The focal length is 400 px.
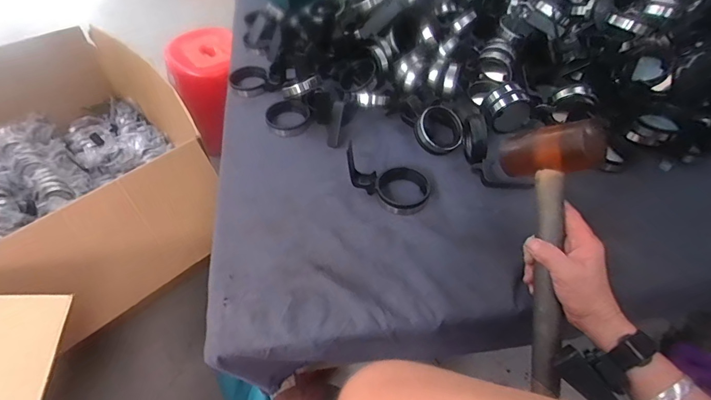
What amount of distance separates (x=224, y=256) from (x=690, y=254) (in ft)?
1.903

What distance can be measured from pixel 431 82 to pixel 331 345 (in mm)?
434

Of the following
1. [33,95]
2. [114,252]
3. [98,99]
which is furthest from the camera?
[98,99]

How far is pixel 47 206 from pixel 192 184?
1.210 ft

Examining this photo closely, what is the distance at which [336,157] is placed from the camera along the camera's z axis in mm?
602

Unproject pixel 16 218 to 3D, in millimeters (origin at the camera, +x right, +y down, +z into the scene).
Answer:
(-749, 41, 878)

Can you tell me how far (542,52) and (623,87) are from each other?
159 millimetres

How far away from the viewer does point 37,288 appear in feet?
2.116

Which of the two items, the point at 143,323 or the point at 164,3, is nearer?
the point at 143,323

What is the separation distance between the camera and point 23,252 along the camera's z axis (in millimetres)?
634

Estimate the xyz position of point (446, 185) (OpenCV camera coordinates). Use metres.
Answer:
(0.127, -0.021, 0.569)

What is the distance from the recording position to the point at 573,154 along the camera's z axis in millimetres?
418

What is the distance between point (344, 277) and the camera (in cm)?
47.2

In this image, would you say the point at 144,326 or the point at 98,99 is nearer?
the point at 144,326

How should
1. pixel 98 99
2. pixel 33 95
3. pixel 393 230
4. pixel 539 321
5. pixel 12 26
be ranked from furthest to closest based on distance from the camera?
pixel 12 26 > pixel 98 99 > pixel 33 95 > pixel 393 230 > pixel 539 321

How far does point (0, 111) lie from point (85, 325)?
2.765 ft

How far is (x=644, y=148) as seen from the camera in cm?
59.4

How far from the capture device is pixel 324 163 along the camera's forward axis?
1.951 feet

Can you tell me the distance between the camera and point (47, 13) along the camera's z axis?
184.9cm

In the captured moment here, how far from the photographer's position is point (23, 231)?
63.7 cm

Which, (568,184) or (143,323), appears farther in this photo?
(143,323)

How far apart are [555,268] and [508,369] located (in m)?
0.562

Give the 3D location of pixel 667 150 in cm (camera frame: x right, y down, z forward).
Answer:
(44.0, -7.0, 57.7)
